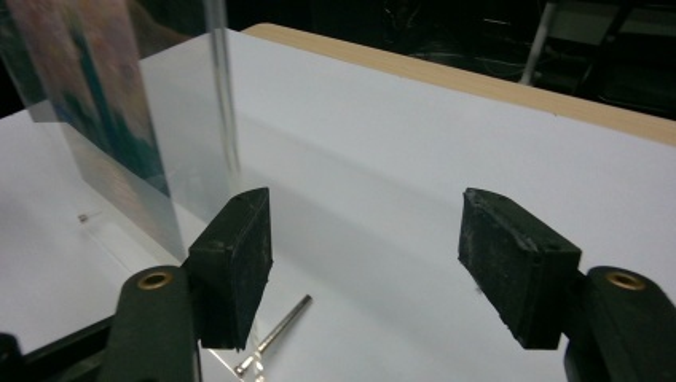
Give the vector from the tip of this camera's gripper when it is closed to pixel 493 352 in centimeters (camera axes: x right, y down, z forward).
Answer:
(9.2, 9.9, 11.1)

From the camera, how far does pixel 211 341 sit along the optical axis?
7.2 centimetres

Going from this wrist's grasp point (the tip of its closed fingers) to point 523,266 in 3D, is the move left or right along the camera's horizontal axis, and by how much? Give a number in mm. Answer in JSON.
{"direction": "right", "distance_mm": 30}

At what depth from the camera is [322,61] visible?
545mm

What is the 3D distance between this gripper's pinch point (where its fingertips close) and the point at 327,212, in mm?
208

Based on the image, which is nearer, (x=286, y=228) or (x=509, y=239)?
(x=509, y=239)

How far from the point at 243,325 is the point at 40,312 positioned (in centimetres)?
29.1

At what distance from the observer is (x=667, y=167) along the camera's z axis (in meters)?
0.33

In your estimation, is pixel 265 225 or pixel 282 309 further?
pixel 282 309

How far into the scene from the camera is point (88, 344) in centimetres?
6.2

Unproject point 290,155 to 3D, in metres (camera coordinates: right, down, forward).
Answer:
(-0.051, -0.039, 0.385)

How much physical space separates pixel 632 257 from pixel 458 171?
0.497 ft

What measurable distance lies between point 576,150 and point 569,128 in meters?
0.04

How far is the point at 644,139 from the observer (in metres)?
0.36

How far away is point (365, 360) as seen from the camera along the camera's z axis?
0.740 feet

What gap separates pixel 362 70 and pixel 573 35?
4.262 feet

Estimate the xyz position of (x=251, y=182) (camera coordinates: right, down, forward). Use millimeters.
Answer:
(-89, -9, 356)

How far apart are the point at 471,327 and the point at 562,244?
192 mm

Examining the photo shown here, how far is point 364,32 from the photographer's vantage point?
178.9 cm

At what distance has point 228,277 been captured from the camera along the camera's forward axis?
0.224 ft

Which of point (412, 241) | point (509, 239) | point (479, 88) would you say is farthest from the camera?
point (479, 88)

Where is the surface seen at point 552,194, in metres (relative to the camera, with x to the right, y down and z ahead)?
(0.197, 0.004, 0.315)

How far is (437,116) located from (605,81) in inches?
29.86

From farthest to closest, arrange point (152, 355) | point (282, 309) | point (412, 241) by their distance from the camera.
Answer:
point (412, 241) → point (282, 309) → point (152, 355)

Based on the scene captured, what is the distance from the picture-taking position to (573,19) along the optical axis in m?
1.32

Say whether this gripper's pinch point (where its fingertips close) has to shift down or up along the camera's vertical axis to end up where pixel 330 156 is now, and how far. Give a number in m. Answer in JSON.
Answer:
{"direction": "up", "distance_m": 0.043}
